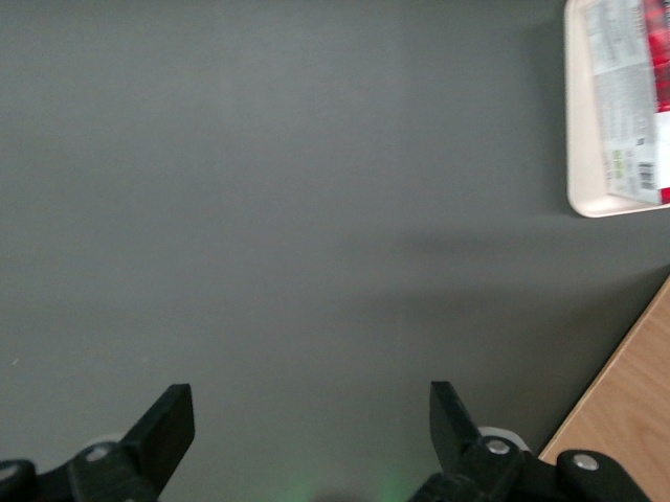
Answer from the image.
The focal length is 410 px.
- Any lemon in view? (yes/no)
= No.
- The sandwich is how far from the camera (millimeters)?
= Not in frame.
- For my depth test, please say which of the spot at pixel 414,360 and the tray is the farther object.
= spot at pixel 414,360
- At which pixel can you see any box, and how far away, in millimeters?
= 628,94, 446 mm
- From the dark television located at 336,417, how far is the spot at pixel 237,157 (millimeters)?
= Dark television not visible.
